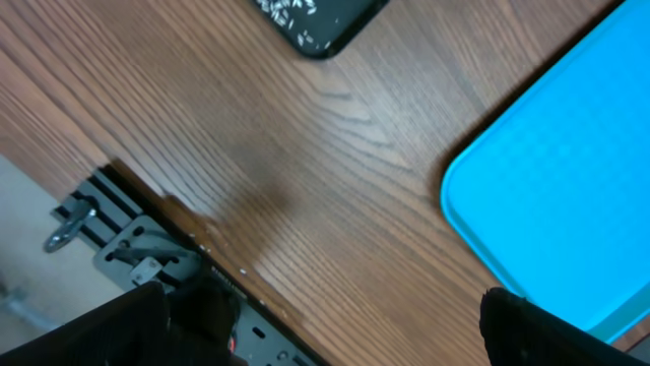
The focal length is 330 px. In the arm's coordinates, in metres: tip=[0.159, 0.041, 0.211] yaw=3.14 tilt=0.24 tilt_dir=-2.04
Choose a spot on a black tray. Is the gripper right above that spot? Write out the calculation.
Black tray: pixel (319, 24)
Going straight down, the gripper lands at: (299, 163)
Error right in the image ≈ 0.018 m
Error up in the image ≈ 0.122 m
Image right, in the arm's axes = (cos(yaw), sin(yaw)) = (cos(3.14), sin(3.14)) = (-1.000, 0.002)
Image up, in the arm's axes = (-sin(yaw), cos(yaw)) = (-0.002, -1.000)
Move = error right * image right + error up * image up = 0.018 * (-1.000, 0.002) + 0.122 * (-0.002, -1.000) = (-0.018, -0.122) m
New position = tip + move = (0.159, 0.041) + (-0.018, -0.122) = (0.141, -0.081) m
Distance to move = sqrt((-0.018)^2 + (-0.122)^2) = 0.123 m
Lined up (within 0.02 m)? 0.123 >= 0.02, so no
